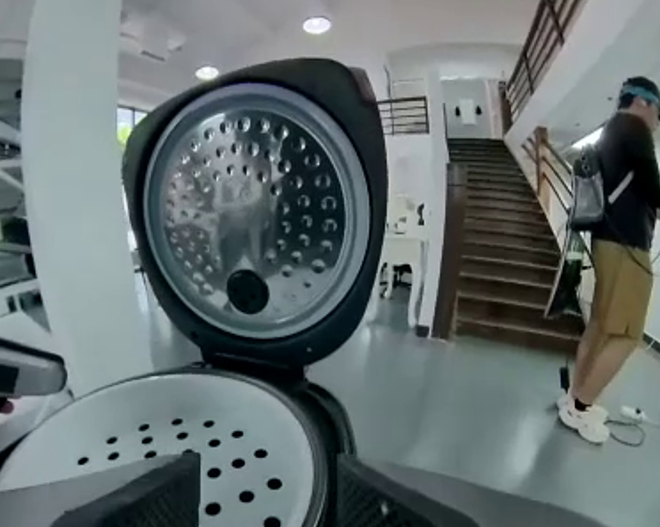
front-most of the spot at x=417, y=371, the spot at x=272, y=256:
the spot at x=272, y=256
front-most of the spot at x=478, y=353, the spot at x=353, y=327:
the spot at x=353, y=327
front-most of the spot at x=245, y=251, the spot at x=322, y=174:
the spot at x=322, y=174
the spot at x=196, y=439 distance from lens:
185 millimeters
distance between the spot at x=478, y=353 and the spot at x=245, y=251:
2120 millimeters
Euclidean the spot at x=196, y=439–the spot at x=353, y=327:
176 millimeters
